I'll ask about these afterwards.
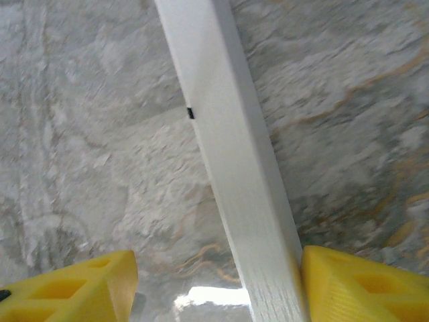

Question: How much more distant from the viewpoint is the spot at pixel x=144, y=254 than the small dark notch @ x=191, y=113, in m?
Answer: My estimate is 0.045 metres.

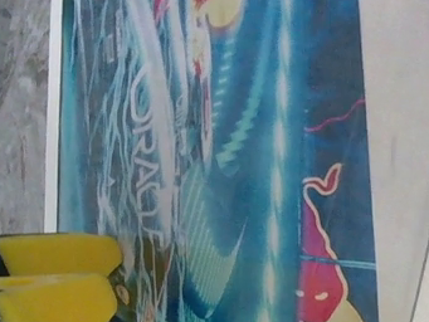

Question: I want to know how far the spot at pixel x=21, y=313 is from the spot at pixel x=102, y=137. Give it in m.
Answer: Straight line: 0.170 metres.

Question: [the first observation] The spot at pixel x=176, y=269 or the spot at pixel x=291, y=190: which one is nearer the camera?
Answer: It's the spot at pixel x=291, y=190.

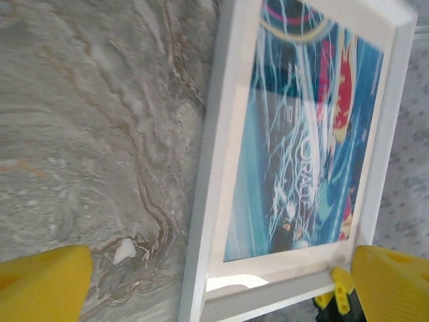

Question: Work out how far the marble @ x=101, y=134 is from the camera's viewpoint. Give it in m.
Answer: About 0.158 metres.

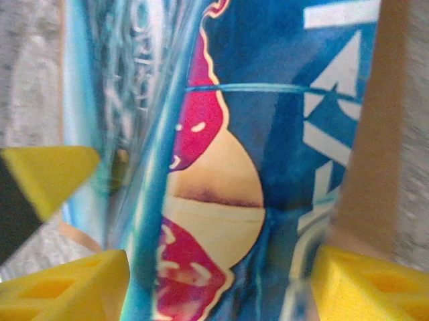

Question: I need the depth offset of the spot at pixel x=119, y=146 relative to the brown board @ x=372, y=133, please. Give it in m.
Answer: Estimated 0.109 metres.

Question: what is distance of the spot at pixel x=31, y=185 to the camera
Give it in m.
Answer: Close to 0.109 metres.

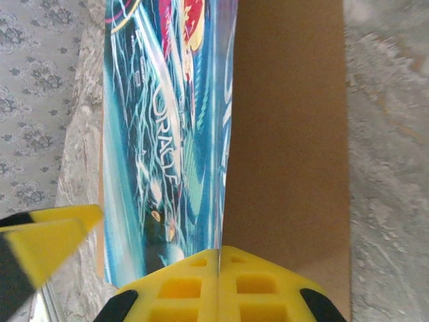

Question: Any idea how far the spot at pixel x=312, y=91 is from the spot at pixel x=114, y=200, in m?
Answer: It comes to 0.249 metres.

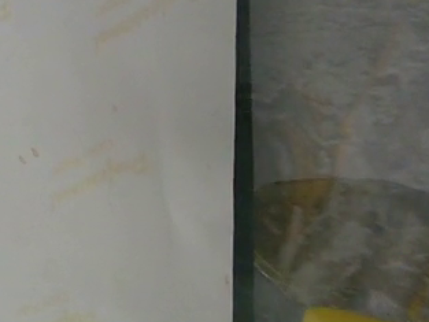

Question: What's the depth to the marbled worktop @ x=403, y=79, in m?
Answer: It's roughly 0.127 metres from the lens.

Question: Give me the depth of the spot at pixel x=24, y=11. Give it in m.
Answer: I'd estimate 0.172 metres.

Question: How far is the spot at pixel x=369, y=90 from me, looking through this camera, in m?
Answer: 0.130 metres.

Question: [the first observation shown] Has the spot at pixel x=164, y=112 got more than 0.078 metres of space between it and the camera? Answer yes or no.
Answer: Yes.

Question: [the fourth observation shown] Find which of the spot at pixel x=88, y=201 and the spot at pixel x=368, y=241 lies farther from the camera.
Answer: Probably the spot at pixel x=88, y=201.

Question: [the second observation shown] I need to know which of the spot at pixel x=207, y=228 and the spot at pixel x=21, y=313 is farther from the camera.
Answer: The spot at pixel x=207, y=228 is the more distant one.

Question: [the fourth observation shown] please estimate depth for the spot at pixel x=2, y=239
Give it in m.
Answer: 0.104 metres.

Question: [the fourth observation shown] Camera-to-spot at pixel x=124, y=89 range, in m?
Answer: Approximately 0.205 metres.

